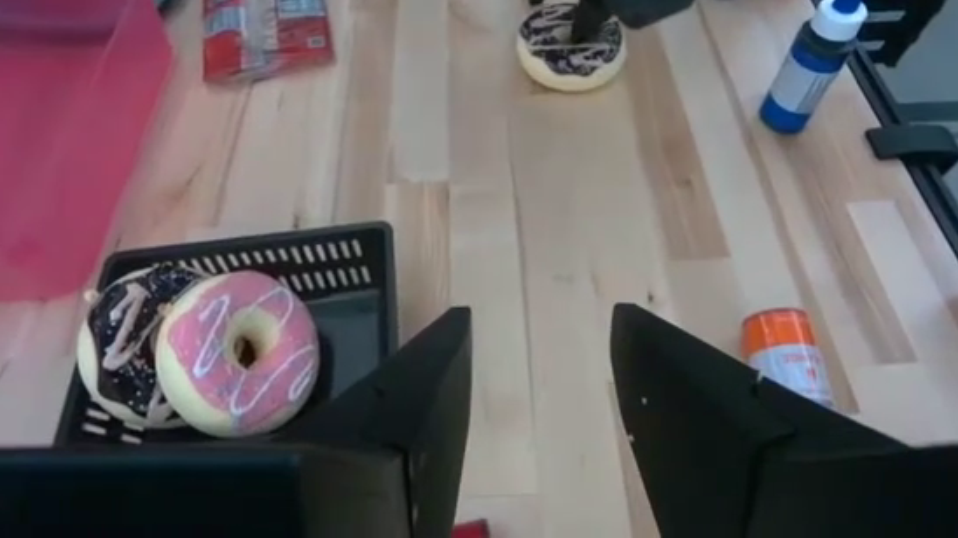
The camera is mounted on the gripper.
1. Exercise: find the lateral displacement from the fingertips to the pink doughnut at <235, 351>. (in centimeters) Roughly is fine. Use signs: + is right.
-14
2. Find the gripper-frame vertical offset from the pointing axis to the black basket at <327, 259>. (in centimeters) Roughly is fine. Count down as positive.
7
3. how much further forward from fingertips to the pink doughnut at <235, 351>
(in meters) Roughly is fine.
0.14
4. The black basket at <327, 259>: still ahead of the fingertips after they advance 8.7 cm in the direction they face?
Yes
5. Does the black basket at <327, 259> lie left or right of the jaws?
left
